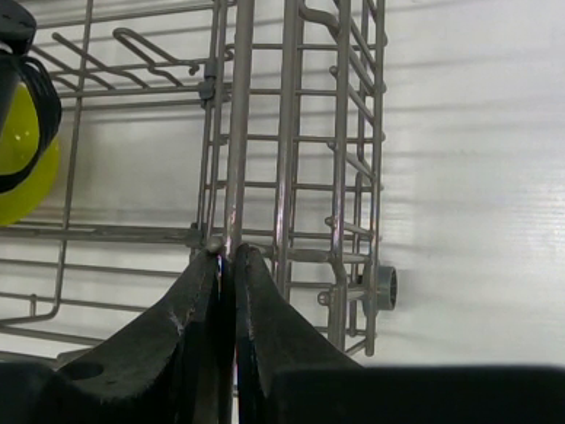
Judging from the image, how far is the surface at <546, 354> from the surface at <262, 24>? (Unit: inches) A string stretched from the surface at <546, 354> to the surface at <262, 24> would measure 11.1 in.
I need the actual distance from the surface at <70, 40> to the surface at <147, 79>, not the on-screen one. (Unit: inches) Taking depth into account, the surface at <70, 40> and the surface at <147, 79> are 3.5 in apart.
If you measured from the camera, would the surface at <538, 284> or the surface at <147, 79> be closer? Of the surface at <538, 284> and the surface at <147, 79>, the one in front from the camera's view is the surface at <538, 284>.
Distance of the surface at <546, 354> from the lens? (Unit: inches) The surface at <546, 354> sits 13.4 in from the camera.
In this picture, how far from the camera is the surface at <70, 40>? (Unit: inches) Looking through the camera, the surface at <70, 40> is about 18.4 in away.
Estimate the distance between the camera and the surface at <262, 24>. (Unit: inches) Measured from the camera, the surface at <262, 24> is 16.1 in away.
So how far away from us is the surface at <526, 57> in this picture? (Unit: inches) Measured from the camera, the surface at <526, 57> is 14.0 in away.
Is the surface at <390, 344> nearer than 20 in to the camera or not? yes
